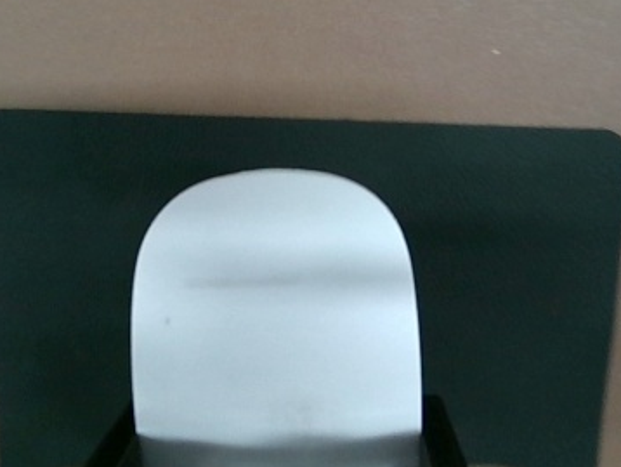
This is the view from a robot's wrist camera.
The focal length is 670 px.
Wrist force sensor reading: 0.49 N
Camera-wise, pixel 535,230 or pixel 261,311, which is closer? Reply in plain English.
Looks like pixel 261,311.
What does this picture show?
A smooth white shape with a rounded top is seen in front of a dark, flat mat on a brownish surface.
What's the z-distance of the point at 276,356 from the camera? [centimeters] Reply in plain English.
Estimated at 14.0cm.
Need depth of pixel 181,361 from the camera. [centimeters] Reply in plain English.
Around 13.9cm.
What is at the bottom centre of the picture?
A white object with a rounded top
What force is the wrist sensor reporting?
0.49 N
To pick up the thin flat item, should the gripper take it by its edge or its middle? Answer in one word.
Edge
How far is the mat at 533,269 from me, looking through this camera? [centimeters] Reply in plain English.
Maybe 21.8cm.
